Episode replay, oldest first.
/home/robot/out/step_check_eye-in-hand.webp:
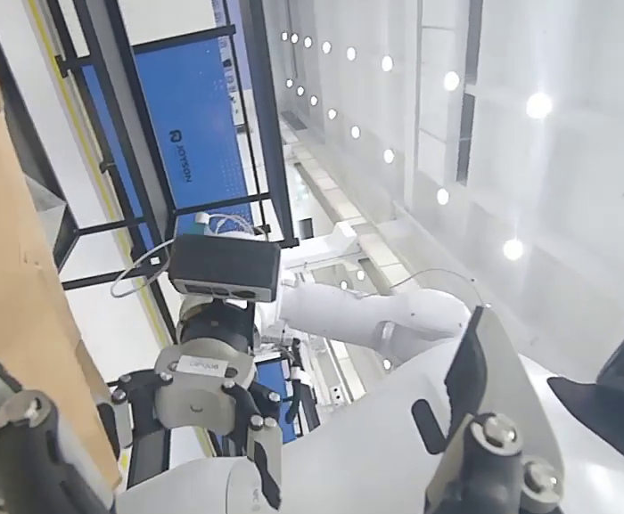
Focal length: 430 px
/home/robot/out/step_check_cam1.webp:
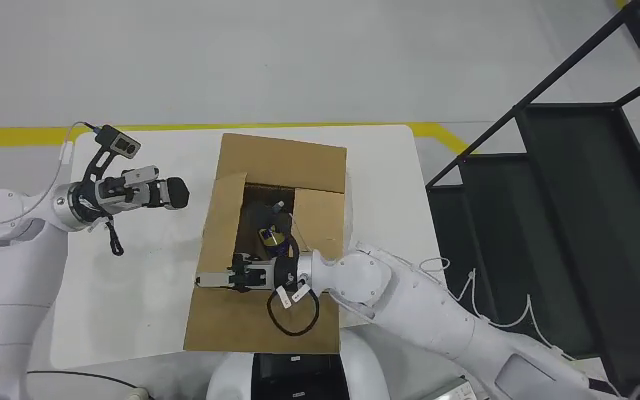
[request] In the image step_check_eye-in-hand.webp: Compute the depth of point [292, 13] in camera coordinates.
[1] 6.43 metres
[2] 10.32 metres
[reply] [1]
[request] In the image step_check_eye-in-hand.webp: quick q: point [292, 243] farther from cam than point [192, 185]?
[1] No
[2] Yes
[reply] [1]
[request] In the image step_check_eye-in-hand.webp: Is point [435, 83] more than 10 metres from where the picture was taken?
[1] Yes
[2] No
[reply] [2]
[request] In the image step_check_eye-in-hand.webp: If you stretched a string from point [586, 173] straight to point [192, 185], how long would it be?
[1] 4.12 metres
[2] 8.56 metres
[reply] [1]
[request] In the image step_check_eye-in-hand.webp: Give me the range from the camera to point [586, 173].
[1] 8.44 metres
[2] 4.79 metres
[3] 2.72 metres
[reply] [2]
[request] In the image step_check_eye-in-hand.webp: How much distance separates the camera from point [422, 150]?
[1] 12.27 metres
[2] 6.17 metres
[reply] [2]
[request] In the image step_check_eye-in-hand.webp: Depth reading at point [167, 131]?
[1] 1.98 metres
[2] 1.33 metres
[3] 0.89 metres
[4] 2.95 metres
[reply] [4]
